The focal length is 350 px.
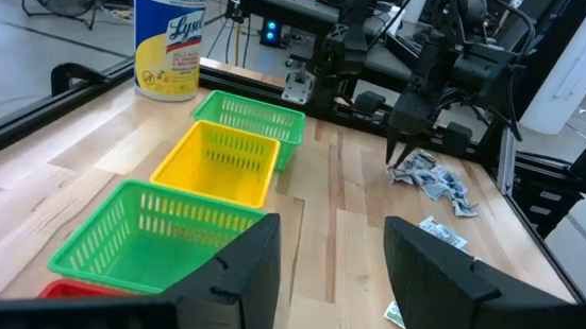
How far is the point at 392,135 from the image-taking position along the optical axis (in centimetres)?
55.9

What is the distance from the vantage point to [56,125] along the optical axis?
47.2cm

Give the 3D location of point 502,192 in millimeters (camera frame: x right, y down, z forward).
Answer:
(391, 53, 623)

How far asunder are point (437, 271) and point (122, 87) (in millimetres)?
652

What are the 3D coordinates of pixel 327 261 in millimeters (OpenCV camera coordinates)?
(38, 108, 380)

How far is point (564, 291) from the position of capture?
0.43 meters

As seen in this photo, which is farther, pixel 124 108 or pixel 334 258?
pixel 124 108

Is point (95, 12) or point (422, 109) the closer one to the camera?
point (422, 109)

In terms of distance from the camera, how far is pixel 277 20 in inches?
40.76

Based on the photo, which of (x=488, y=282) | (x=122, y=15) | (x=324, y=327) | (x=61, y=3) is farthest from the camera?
(x=122, y=15)

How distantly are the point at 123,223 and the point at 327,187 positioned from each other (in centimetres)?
27.4

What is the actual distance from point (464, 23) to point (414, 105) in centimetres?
12.4

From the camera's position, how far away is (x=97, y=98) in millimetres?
562

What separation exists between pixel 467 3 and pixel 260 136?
32.4 cm

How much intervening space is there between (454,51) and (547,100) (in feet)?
13.35

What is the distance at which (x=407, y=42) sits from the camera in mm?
1153

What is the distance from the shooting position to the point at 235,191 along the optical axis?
44.4cm

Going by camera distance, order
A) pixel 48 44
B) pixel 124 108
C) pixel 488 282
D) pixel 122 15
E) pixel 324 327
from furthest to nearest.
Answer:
1. pixel 122 15
2. pixel 48 44
3. pixel 124 108
4. pixel 324 327
5. pixel 488 282

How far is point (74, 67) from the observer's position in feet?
1.81

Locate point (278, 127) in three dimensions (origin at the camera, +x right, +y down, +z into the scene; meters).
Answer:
(-0.024, -0.061, 0.575)

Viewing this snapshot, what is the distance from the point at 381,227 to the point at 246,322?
0.41 m

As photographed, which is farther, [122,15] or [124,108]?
[122,15]

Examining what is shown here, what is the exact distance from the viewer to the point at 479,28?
1.512 feet
